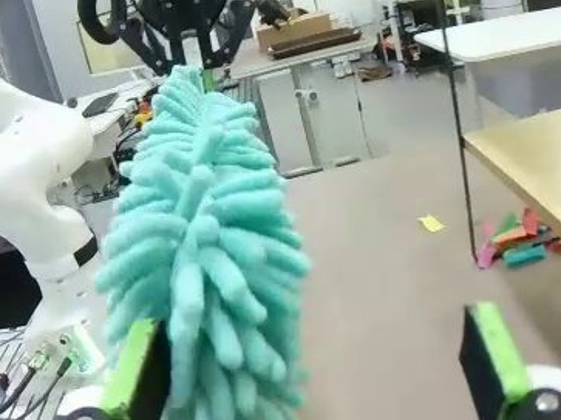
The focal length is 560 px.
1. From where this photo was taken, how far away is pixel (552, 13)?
about 194.8 centimetres
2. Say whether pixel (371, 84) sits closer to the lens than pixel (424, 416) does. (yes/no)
no
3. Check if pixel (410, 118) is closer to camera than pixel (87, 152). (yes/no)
no
